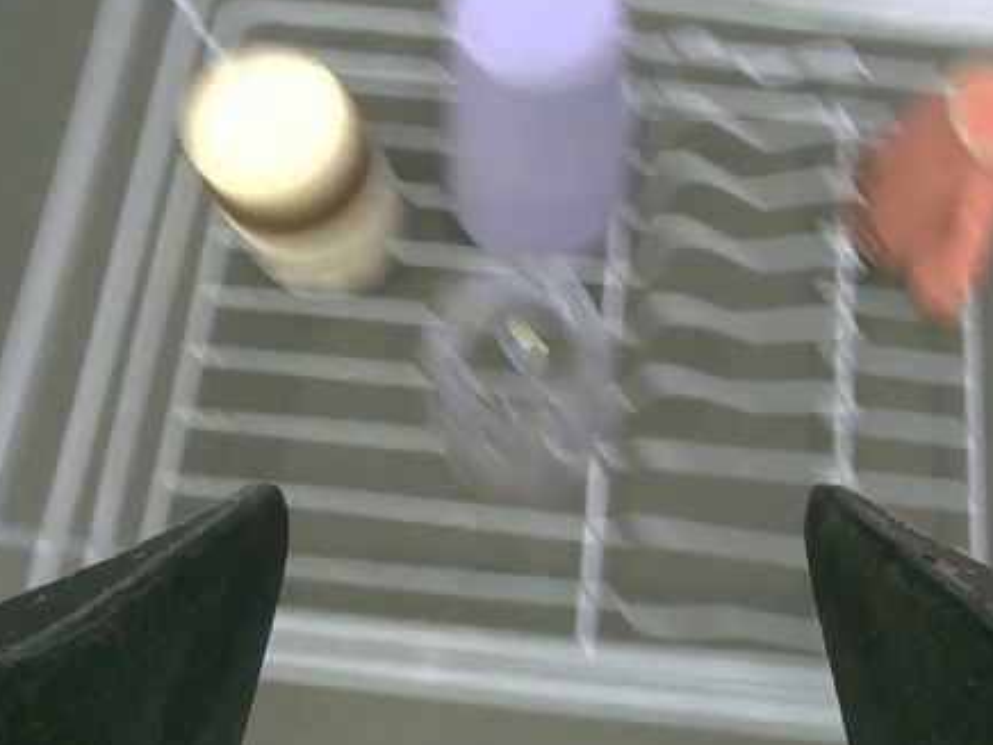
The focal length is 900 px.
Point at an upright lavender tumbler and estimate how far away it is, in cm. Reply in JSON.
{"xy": [534, 89], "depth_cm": 31.1}
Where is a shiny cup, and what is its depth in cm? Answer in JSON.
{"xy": [518, 374], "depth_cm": 40.6}
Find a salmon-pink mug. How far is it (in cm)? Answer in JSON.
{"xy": [944, 181], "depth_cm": 36.0}
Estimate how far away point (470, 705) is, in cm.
38.5
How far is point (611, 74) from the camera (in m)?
0.33
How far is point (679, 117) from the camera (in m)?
0.47
